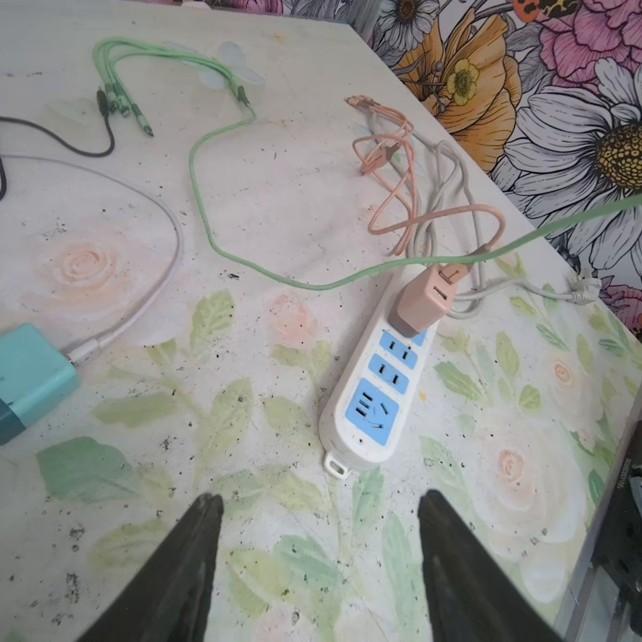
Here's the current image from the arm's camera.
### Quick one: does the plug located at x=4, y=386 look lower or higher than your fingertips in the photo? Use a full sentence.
The plug located at x=4, y=386 is higher in the photo.

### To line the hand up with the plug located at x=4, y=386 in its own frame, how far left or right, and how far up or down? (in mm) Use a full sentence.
In the gripper's frame, pointing the fingers straight at the plug located at x=4, y=386 calls for a shift of 154 millimeters to the left and 24 millimeters down.

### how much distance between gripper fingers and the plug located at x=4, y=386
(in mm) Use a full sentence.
Measured at the fingertips, my distance to the plug located at x=4, y=386 is 177 millimeters.

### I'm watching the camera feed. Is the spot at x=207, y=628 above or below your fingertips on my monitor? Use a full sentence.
In the image, the spot at x=207, y=628 is below the fingertips.

